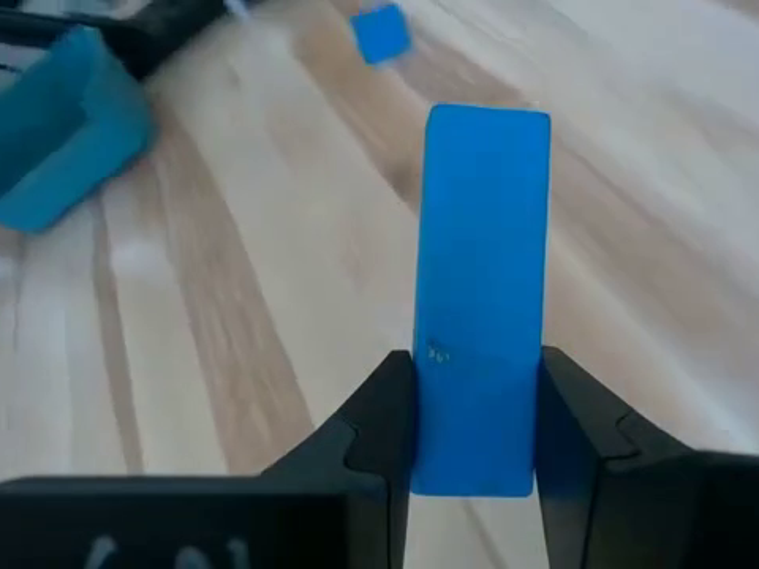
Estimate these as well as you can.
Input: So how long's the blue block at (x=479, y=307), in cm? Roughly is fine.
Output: 8
